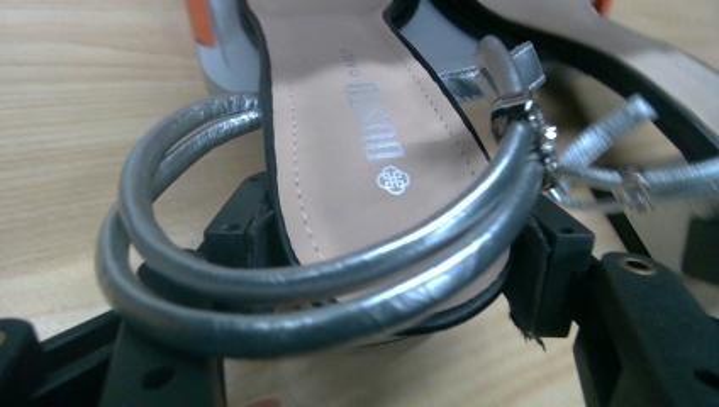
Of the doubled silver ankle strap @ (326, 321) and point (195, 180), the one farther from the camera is point (195, 180).
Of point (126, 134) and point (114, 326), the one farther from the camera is point (126, 134).
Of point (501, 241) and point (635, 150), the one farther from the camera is point (635, 150).
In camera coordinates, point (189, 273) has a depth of 2.5 inches.
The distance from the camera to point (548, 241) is 2.9 inches.
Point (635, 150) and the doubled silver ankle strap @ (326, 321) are 8.3 inches apart.
